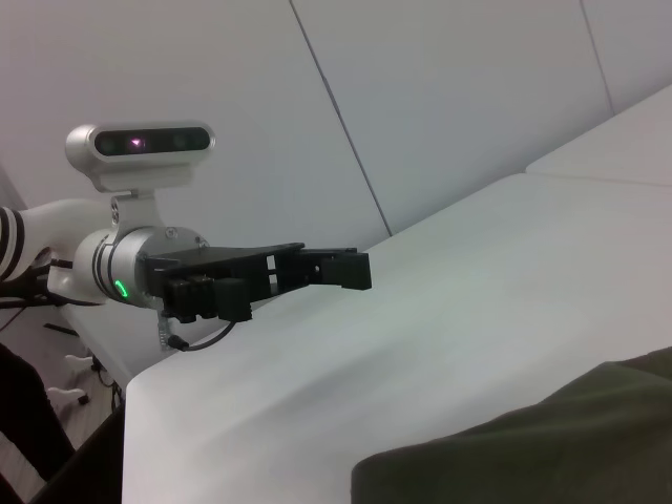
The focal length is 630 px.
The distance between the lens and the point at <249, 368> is 68.0 centimeters.
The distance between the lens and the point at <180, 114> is 78.7 centimeters.
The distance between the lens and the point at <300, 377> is 60.4 centimeters.
